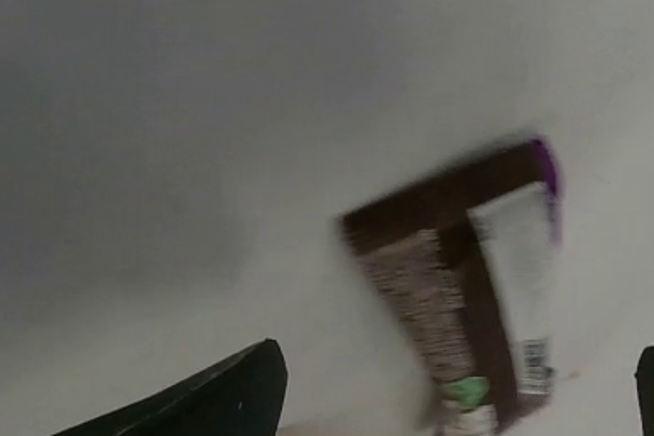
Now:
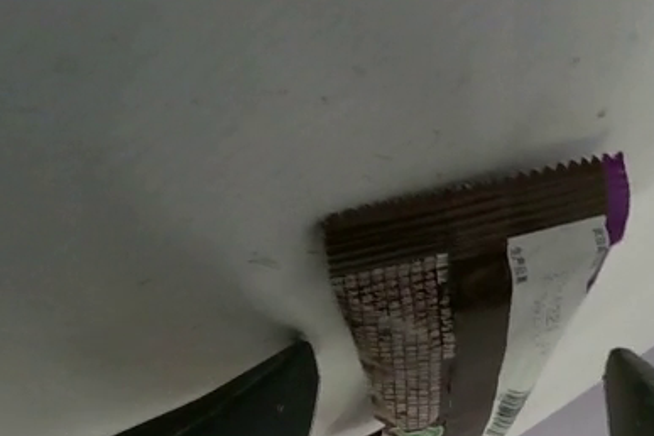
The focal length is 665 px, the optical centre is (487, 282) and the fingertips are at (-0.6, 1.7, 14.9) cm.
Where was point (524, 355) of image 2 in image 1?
[523, 303]
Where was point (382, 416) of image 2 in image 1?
[432, 375]
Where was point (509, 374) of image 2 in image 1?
[517, 323]
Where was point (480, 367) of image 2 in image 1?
[483, 312]
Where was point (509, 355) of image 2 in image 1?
[508, 304]
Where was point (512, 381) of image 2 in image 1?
[524, 329]
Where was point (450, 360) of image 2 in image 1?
[460, 310]
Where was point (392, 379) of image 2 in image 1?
[423, 334]
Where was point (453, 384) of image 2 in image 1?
[472, 332]
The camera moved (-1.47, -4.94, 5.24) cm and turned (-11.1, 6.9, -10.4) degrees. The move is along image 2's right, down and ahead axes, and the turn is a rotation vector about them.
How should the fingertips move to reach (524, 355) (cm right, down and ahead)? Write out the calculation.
Match in image 1: (523, 303)
Lens distortion: small
With the camera's turn undone = (523, 303) rotated by (11.1, -6.9, 10.4) degrees = (450, 173)
Shift in y = 173 − 355 = -182 px
Pixels from centre = 173 − 282 = -109 px
Depth = (focal length × move down − pixels from centre × move ahead) / shift = (665 × (-4.94) − (-109) × 5.24) / (-182) = (-3285.1 − (-571.16)) / (-182) = -2713.94 / (-182) = 14.9 cm
Right of the camera = (x − centre x) × depth / focal length = (524 − 487) × 14.9 / 665 = 0.8 cm
Down from the camera = (y − centre y) × depth / focal length = (355 − 282) × 14.9 / 665 = 1.6 cm
From the fingertips = (right, down, depth) − fingertips = (0.8, 1.6, 14.9) − (-0.6, 1.7, 14.9) = (1.4, -0.1, 0.0) cm
Between the fingers? yes
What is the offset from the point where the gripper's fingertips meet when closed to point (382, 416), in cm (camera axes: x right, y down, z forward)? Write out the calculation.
Match in image 1: (432, 375)
Lens distortion: small
With the camera's turn undone = (432, 375) rotated by (11.1, -6.9, 10.4) degrees = (347, 228)
Shift in y = 228 − 416 = -188 px
Pixels from centre = 228 − 282 = -54 px
Depth = (focal length × move down − pixels from centre × move ahead) / shift = (665 × (-4.94) − (-54) × 5.24) / (-188) = (-3285.1 − (-282.96)) / (-188) = -3002.14 / (-188) = 16.0 cm
Right of the camera = (x − centre x) × depth / focal length = (382 − 487) × 16.0 / 665 = -2.5 cm
Down from the camera = (y − centre y) × depth / focal length = (416 − 282) × 16.0 / 665 = 3.2 cm
From the fingertips = (right, down, depth) − fingertips = (-2.5, 3.2, 16.0) − (-0.6, 1.7, 14.9) = (-1.9, 1.5, 1.1) cm
Between the fingers? no
